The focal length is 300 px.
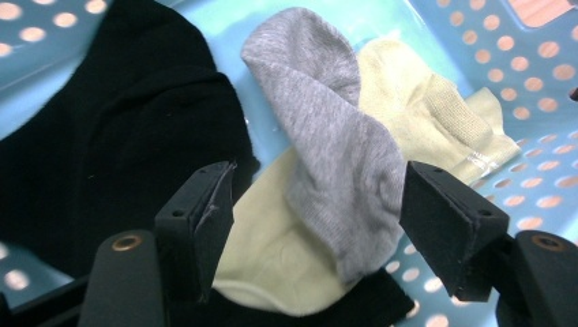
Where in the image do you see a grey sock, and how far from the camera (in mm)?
(333,157), 136 mm

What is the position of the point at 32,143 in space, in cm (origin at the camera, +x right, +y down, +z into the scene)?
(-10.8, -0.8, 12.3)

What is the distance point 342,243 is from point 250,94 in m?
0.10

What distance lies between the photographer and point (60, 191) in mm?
130

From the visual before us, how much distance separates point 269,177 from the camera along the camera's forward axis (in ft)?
0.53

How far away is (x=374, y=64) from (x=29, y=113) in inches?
7.50

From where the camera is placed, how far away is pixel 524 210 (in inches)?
5.18

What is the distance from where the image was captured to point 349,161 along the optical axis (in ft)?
0.46

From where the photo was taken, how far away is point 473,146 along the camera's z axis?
6.49 inches

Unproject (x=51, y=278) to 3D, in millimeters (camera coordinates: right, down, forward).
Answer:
(-106, 52, 132)

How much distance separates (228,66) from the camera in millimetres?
172

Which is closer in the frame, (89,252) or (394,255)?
(89,252)

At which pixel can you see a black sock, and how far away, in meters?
(115, 143), 0.137 meters

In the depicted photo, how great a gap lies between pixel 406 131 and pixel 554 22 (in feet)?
0.30

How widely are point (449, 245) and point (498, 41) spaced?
0.542 feet

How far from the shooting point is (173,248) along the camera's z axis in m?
0.07

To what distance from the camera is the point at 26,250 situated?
12.7cm

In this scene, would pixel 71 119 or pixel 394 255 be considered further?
pixel 394 255

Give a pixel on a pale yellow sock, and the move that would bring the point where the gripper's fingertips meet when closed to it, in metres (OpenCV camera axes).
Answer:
(435, 116), offset (0.077, -0.034, 0.062)

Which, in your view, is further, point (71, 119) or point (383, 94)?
point (383, 94)
